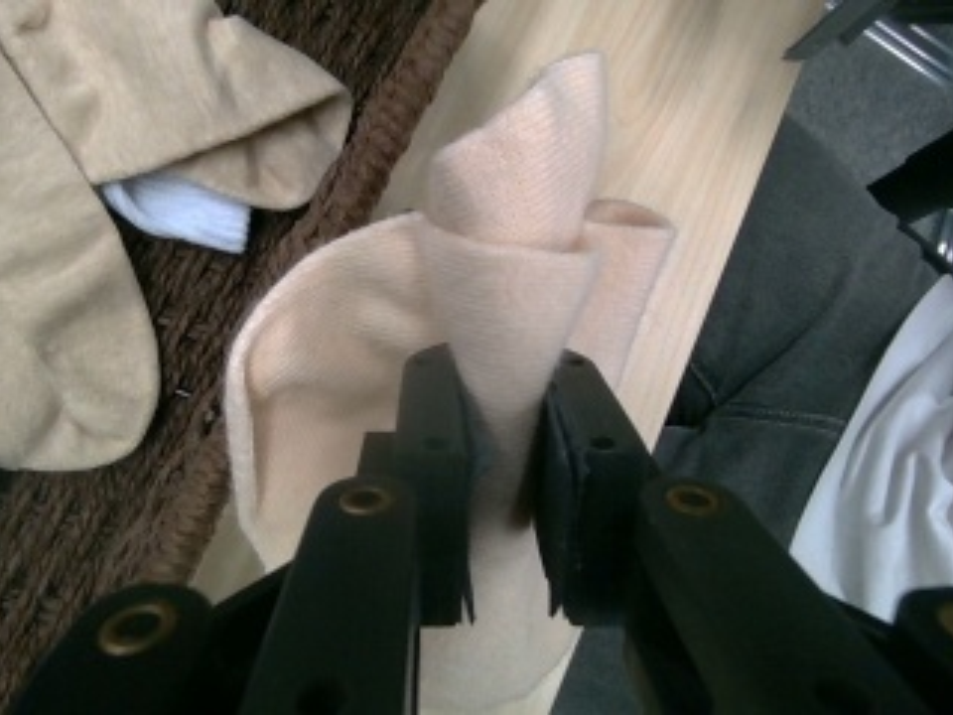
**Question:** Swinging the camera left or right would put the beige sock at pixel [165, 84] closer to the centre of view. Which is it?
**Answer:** Left.

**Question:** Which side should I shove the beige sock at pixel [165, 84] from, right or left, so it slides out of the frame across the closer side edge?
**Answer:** Right.

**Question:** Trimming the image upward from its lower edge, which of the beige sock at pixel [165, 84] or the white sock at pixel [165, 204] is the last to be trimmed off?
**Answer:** The beige sock.

